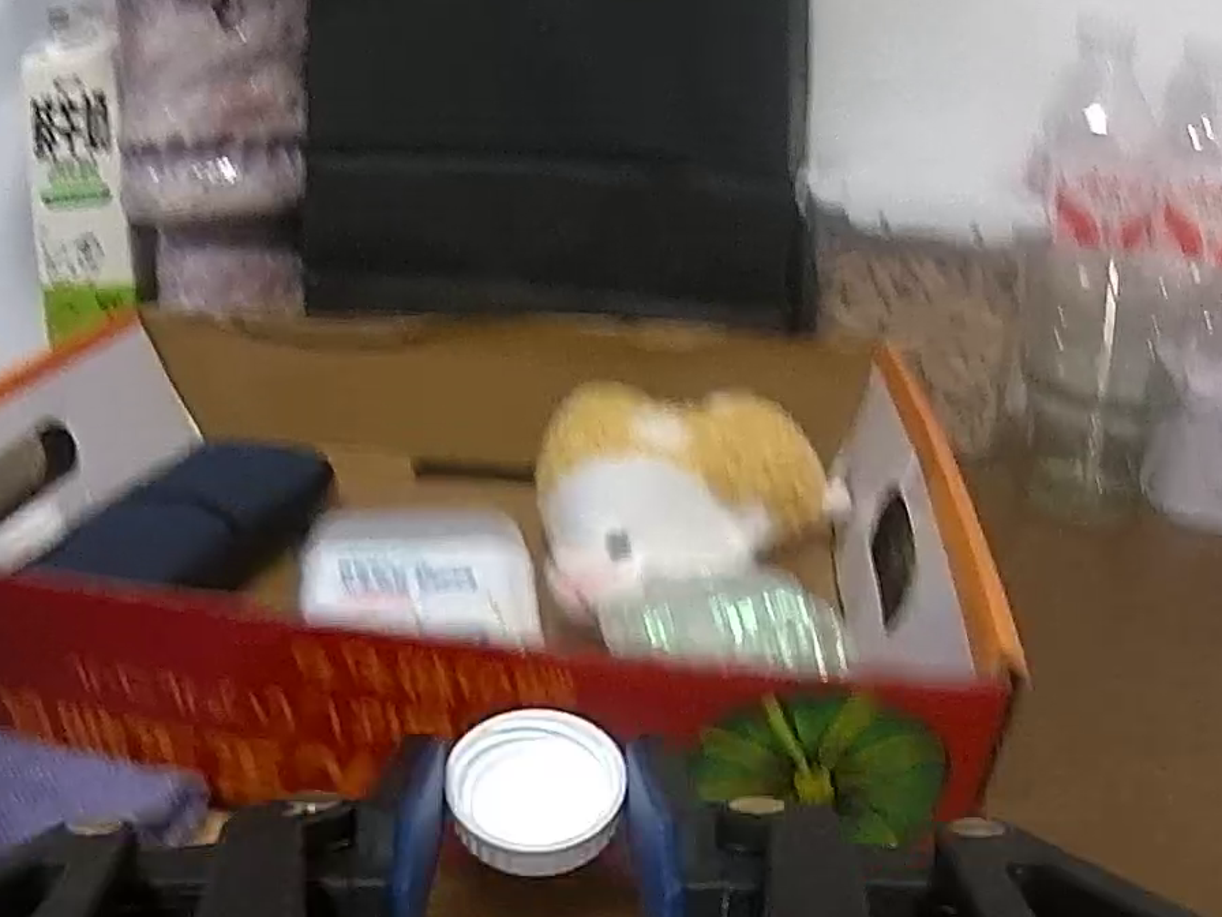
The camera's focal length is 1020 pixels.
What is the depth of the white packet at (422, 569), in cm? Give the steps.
True span ≈ 6.6 cm
Edges: (301, 556), (535, 583)
Apparent span = √((535 − 301)² + (583 − 556)²) = 236 px
Depth = focal length × true span / apparent span = 1020 × 6.6 / 236 = 28.5 cm
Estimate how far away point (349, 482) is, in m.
0.432
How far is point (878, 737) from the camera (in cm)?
19.2
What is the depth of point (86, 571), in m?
0.305
